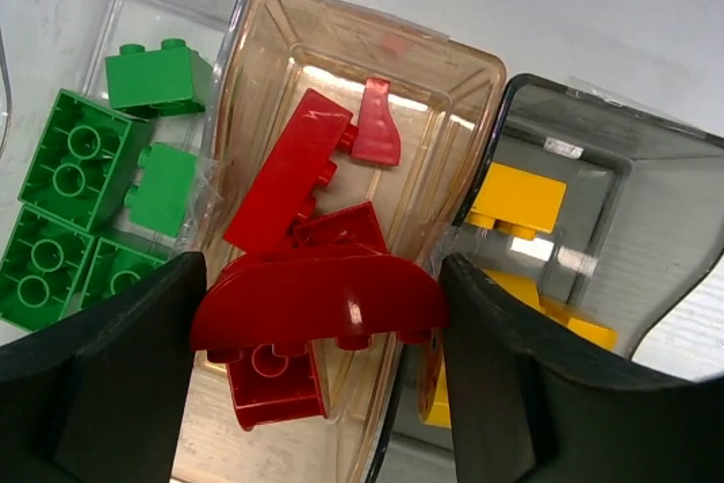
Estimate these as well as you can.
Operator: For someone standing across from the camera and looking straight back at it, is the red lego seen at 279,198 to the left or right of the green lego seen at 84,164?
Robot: left
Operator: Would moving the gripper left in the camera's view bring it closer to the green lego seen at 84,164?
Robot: yes
